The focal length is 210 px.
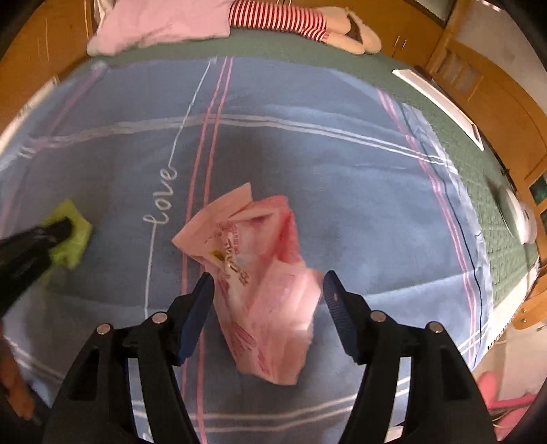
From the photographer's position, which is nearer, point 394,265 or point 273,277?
point 273,277

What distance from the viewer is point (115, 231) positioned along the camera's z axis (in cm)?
15.1

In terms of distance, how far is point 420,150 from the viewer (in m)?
0.298

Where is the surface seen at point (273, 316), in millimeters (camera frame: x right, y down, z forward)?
(0, 52, 109)

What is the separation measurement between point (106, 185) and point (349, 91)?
43.5cm

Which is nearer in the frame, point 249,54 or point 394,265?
point 394,265

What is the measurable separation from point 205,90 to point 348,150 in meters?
0.233

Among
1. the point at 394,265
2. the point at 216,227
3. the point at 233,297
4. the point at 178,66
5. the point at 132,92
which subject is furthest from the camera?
the point at 178,66

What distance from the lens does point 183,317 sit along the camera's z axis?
0.242 ft

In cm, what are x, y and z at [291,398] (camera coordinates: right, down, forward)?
(1.3, 12.9, 11.4)

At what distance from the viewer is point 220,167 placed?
20.2 centimetres

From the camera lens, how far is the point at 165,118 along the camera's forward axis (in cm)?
22.9

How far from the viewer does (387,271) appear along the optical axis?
0.178 meters

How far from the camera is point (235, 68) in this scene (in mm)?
328

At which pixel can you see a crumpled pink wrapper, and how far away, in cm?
(259,273), 11.4 cm

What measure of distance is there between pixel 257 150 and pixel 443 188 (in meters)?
0.302

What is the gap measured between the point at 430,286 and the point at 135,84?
0.554 metres

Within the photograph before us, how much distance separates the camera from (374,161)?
25.1 centimetres

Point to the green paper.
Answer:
(75,236)
